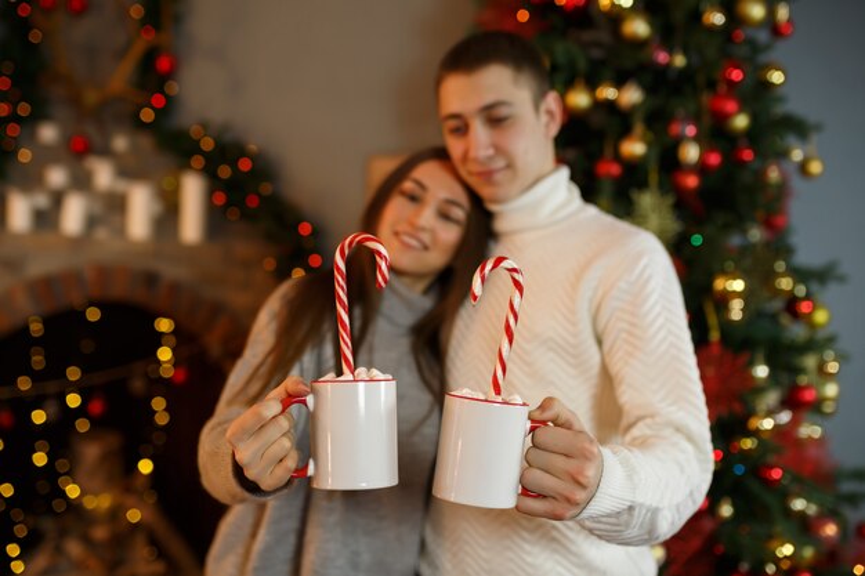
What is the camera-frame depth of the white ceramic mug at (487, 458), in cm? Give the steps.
Edge pixels: (489, 400), (473, 507)
Physical size parallel to the image plane: about 13.8 cm
Size in the image = sqrt((489 - 473)^2 + (507 - 400)^2) = 108 px
Focal length: about 780 px
Depth = focal length * physical size / size in the image = 780 * 13.8 / 108 = 99.7 cm
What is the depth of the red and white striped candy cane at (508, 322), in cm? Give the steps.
Edge pixels: (517, 265), (490, 393)
Physical size parallel to the image plane: about 17.7 cm
Size in the image = sqrt((517 - 490)^2 + (393 - 265)^2) = 131 px
Depth = focal length * physical size / size in the image = 780 * 17.7 / 131 = 105.4 cm
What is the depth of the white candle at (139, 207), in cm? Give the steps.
Edge pixels: (141, 181), (139, 241)
Physical size parallel to the image plane: about 20.4 cm
Size in the image = sqrt((141 - 139)^2 + (241 - 181)^2) = 60 px
Depth = focal length * physical size / size in the image = 780 * 20.4 / 60 = 265.2 cm
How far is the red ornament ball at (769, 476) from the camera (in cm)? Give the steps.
Edge pixels: (759, 473), (783, 473)
Physical size parallel to the image plane: about 6.4 cm
Size in the image = 783 - 759 = 24 px
Depth = focal length * physical size / size in the image = 780 * 6.4 / 24 = 208.0 cm
